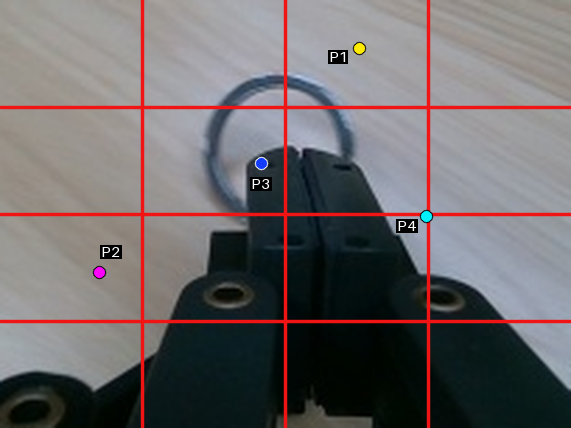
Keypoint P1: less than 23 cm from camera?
Yes.
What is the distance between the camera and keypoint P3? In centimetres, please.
In this image, the depth of keypoint P3 is roughly 10.0 cm.
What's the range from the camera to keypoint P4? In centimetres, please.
Along the camera's viewing axis, keypoint P4 is 12.1 cm out.
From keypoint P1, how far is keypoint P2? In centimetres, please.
As the crow flies, keypoint P1 to keypoint P2 is 7.6 cm.
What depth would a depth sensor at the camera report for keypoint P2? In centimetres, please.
The estimated depth of keypoint P2 from the camera is 11.7 cm.
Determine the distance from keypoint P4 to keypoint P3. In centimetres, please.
In the real scene, keypoint P4 and keypoint P3 are separated by 3.9 cm, point to point.
